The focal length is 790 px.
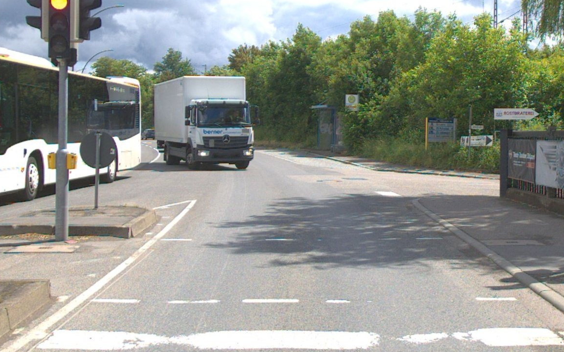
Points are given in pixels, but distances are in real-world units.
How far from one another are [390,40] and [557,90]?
13114mm

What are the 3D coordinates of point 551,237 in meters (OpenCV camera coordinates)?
(3.66, 0.80, 10.49)

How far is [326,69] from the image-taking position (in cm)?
5507

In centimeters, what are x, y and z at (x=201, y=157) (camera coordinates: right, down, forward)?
(-303, -69, 3013)

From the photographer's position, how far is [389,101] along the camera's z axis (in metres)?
42.8

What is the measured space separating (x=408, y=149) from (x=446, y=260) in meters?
28.1

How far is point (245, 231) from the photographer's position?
11.8 metres

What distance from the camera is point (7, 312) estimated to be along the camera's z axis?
592 centimetres

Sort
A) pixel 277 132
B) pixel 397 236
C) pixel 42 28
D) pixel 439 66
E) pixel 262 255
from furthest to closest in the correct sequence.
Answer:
1. pixel 277 132
2. pixel 439 66
3. pixel 397 236
4. pixel 42 28
5. pixel 262 255

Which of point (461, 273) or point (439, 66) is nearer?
point (461, 273)

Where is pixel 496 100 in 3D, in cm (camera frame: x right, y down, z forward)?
(967, -323, 3481)

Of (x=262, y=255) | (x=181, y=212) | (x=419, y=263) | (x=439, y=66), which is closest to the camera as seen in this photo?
(x=419, y=263)

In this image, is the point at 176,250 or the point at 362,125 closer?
the point at 176,250

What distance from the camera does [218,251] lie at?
9999 mm

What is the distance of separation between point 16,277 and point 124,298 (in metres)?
1.61

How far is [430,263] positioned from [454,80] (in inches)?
1127

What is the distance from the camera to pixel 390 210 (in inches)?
575

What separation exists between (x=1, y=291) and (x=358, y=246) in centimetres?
480

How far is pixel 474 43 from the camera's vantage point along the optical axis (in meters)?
35.8

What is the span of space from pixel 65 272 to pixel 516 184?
10932mm

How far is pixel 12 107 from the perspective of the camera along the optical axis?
16159mm

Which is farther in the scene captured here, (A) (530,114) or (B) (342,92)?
(B) (342,92)

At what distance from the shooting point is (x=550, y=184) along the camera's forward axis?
1395 cm
